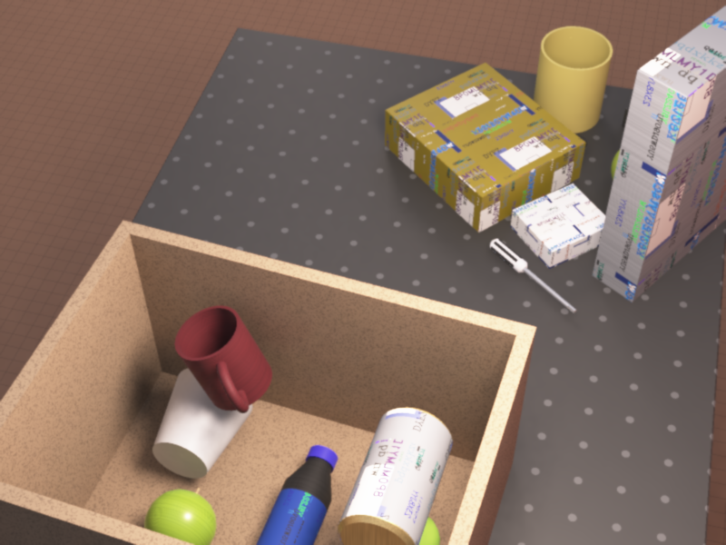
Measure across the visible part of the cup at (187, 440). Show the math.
Actual size ≈ 8.1 cm
Opposite edges: (171, 469), (210, 401)
Size in the image = √((210 - 171)² + (469 - 401)²) = 78 px
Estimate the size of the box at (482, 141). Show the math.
Actual size ≈ 20.2 cm
Opposite edges: (427, 90), (541, 196)
Size in the image = √((541 - 427)² + (196 - 90)²) = 156 px
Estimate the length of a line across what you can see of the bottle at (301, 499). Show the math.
Actual size ≈ 4.7 cm
Opposite edges: (281, 491), (326, 511)
Size in the image = √((326 - 281)² + (511 - 491)²) = 49 px
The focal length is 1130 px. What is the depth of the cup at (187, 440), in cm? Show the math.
Distance from the camera = focal length · actual size / size in the image = 1130 · 8.1 / 78 = 117.3 cm
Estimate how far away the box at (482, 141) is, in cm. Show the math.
Distance from the camera = focal length · actual size / size in the image = 1130 · 20.2 / 156 = 146.3 cm
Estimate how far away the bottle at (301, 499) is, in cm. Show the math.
Distance from the camera = focal length · actual size / size in the image = 1130 · 4.7 / 49 = 108.4 cm
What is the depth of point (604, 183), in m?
1.41
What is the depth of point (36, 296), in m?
2.11
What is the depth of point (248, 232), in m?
1.36
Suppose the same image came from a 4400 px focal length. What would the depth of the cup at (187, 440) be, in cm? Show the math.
Distance from the camera = focal length · actual size / size in the image = 4400 · 8.1 / 78 = 456.9 cm
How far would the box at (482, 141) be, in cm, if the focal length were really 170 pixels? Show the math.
Distance from the camera = focal length · actual size / size in the image = 170 · 20.2 / 156 = 22.0 cm
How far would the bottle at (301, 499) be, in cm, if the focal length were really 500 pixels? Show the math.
Distance from the camera = focal length · actual size / size in the image = 500 · 4.7 / 49 = 48.0 cm
